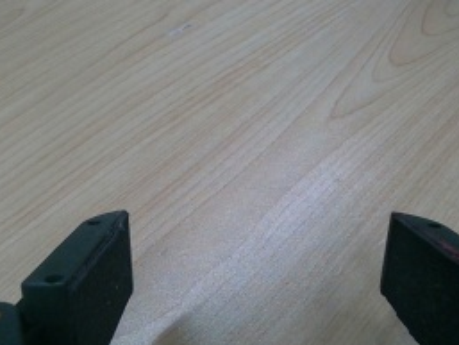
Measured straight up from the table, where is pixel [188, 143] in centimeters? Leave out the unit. 0.0
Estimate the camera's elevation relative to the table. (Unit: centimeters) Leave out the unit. 11.1
